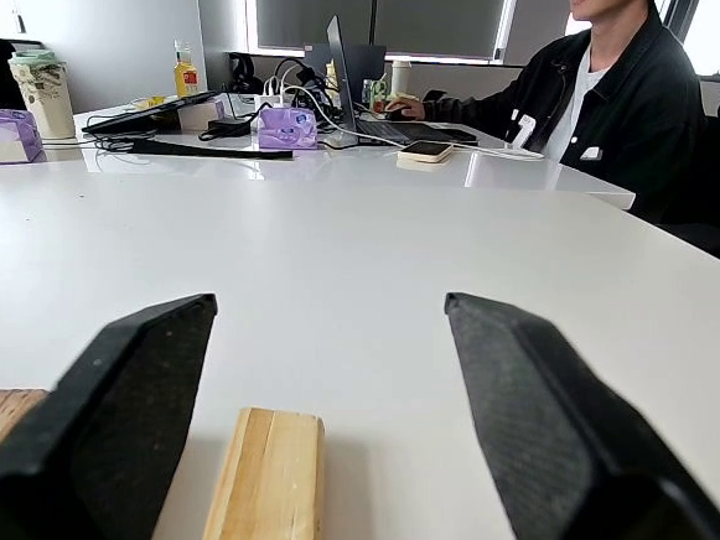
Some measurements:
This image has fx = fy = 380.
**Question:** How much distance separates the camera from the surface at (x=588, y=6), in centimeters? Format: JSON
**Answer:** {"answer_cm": 81.8}

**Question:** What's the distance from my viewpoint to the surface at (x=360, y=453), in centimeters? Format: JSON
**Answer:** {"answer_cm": 15.5}

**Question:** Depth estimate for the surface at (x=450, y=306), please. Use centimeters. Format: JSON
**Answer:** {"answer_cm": 10.1}

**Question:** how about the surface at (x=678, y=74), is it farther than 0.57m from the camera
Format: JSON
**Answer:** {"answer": true}

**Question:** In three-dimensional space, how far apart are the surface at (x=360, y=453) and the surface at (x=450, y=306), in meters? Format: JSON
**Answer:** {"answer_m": 0.090}

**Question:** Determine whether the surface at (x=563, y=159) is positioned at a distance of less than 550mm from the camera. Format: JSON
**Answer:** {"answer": false}

